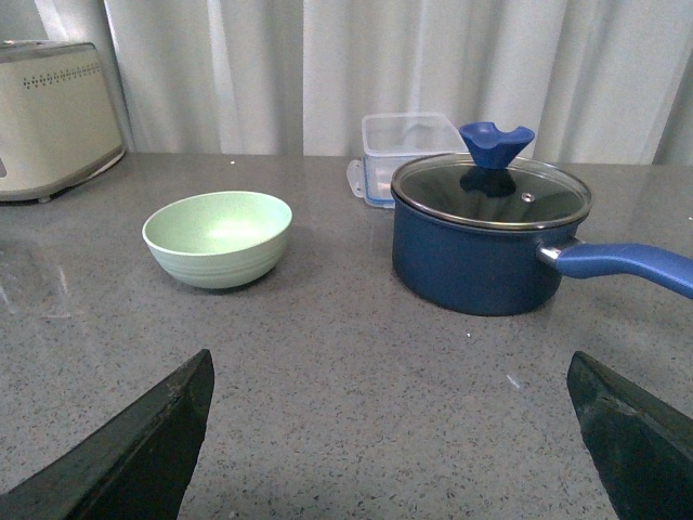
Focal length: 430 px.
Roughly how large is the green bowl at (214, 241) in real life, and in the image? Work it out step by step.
Real size ≈ 12.1 cm
Opposite edges: (145, 240), (287, 240)
Size in pixels = 287 - 145 = 142 px
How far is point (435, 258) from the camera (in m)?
0.35
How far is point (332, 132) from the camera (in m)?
0.73
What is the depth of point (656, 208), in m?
0.56
